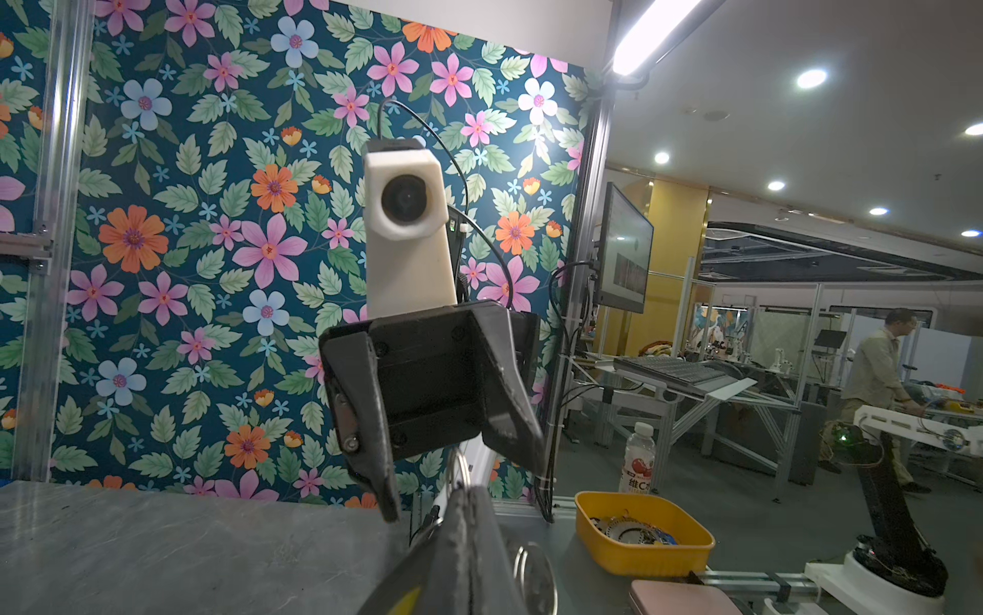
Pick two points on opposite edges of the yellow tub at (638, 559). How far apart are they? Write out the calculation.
True size ≈ 25.6 cm
Edges: (575, 534), (714, 538)
Size in pixels = √((714 - 575)² + (538 - 534)²) = 139 px
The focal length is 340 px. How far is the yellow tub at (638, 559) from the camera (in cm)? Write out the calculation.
Depth = focal length · true size / size in pixels = 340 · 25.6 / 139 = 62.6 cm
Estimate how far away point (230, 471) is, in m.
0.718
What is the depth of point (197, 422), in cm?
70.5
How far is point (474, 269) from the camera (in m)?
0.752
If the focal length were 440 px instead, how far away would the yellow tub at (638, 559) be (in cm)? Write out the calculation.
Depth = focal length · true size / size in pixels = 440 · 25.6 / 139 = 81.0 cm
